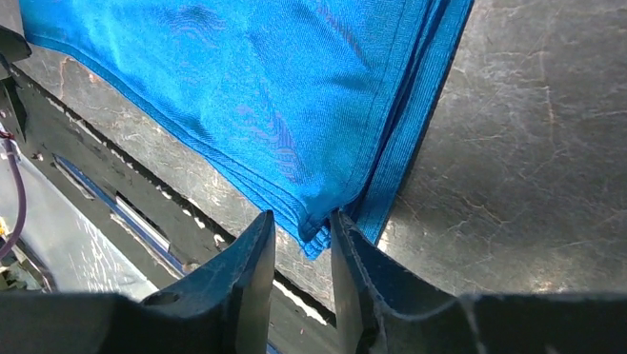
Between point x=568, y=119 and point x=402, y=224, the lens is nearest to point x=568, y=119.
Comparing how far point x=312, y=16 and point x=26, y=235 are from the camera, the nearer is point x=312, y=16.
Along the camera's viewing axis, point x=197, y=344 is 4.8 centimeters out.
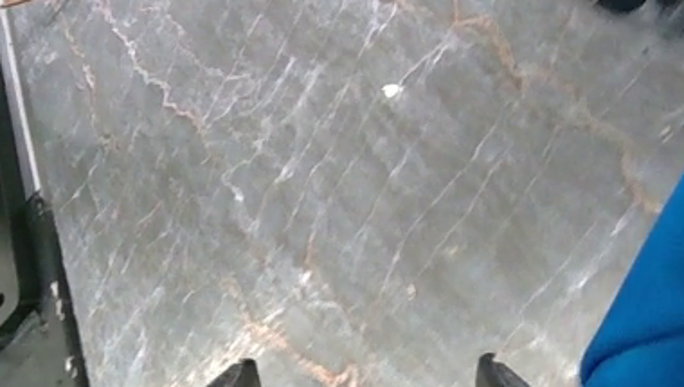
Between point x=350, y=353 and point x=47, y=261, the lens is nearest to point x=350, y=353.
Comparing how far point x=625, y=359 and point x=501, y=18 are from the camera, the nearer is point x=625, y=359.
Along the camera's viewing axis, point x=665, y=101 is 16.9 centimeters out.
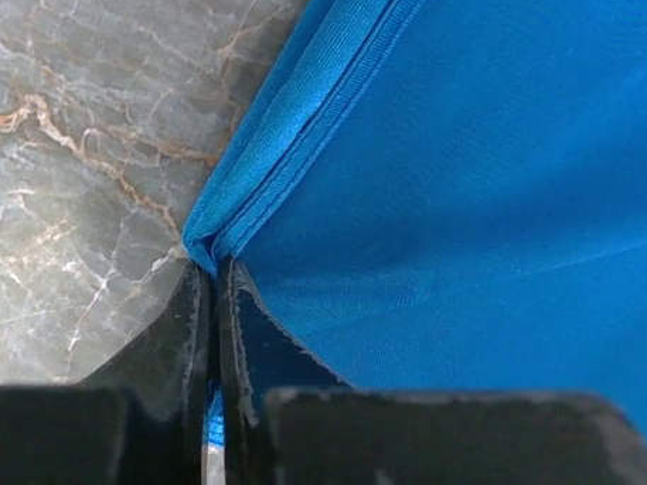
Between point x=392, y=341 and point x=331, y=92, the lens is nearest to point x=331, y=92.
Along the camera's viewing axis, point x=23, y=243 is 13.4 centimeters out.
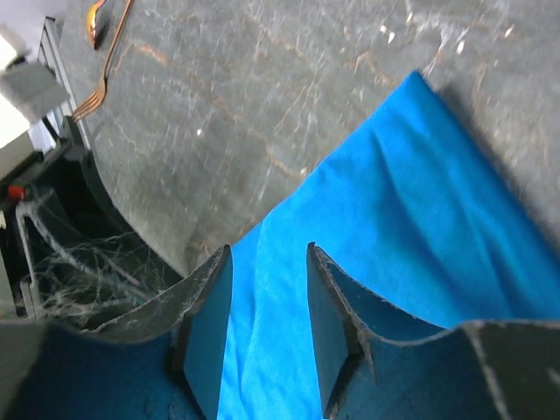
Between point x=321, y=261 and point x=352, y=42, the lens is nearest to point x=321, y=261.
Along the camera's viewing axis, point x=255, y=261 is 22.3 centimeters out.
